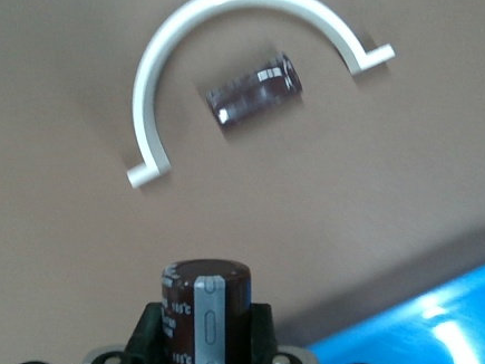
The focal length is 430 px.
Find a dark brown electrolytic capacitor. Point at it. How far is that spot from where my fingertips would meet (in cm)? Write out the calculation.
Where the fingertips would meet: pixel (207, 343), depth ≈ 16.4 cm
Dark brown electrolytic capacitor: pixel (204, 291), depth ≈ 13.2 cm
Ahead = object depth − fingertip depth = 13.2 − 16.4 = -3.2 cm
Right of the fingertips ≈ 0.1 cm
Down from the fingertips ≈ -2.8 cm
Distance = √(ahead² + right² + down²) = √((-3.2)² + 0.1² + (-2.8)²) = 4.3 cm
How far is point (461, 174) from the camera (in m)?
0.316
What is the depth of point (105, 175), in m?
0.329
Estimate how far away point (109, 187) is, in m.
0.330
